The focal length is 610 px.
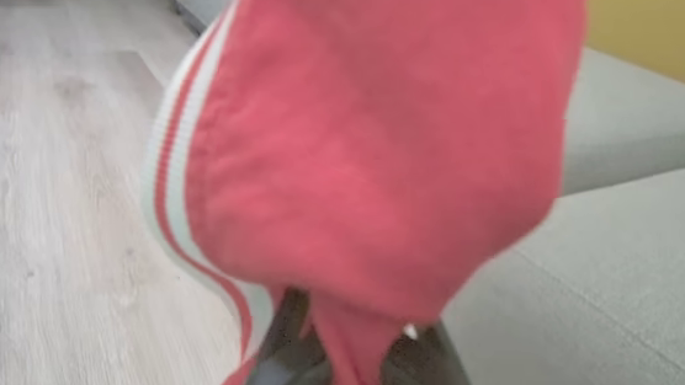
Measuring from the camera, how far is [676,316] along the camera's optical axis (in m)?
0.483

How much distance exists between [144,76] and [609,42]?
145.3 centimetres

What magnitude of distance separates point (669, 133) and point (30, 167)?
132.0 centimetres

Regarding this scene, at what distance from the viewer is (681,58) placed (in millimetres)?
1268

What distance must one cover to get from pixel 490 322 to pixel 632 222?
0.587 ft

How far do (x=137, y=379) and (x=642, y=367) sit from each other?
661 mm

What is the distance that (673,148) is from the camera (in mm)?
950

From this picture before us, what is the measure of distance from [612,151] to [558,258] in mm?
384

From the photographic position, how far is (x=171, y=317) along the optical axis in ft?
3.211

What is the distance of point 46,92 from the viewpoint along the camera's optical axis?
1.856 m

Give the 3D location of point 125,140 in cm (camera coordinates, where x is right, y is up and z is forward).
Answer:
(-56.1, 13.5, 158.4)

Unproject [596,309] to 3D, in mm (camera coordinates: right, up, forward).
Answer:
(221, -102, 517)

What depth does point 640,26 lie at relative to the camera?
4.457 ft

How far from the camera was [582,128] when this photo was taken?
2.967ft

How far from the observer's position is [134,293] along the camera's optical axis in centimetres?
102.5

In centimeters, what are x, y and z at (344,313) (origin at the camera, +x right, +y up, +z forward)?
(0.0, -1.7, 8.5)

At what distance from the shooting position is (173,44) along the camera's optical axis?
2.420 m
